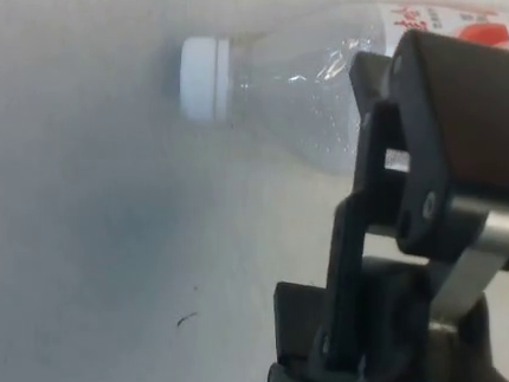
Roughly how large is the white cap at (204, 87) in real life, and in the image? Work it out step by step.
Physical span ≈ 3.1 cm
Opposite edges: (204, 37), (204, 121)
Span in the image = 121 − 37 = 84 px
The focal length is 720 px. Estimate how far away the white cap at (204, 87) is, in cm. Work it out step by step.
Depth = focal length × physical span ÷ span in the image = 720 × 3.1 ÷ 84 = 26.6 cm
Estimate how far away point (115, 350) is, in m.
0.44
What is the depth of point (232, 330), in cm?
42.6
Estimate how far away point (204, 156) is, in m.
0.34
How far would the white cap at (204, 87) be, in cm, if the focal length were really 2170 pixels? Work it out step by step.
Depth = focal length × physical span ÷ span in the image = 2170 × 3.1 ÷ 84 = 80.1 cm
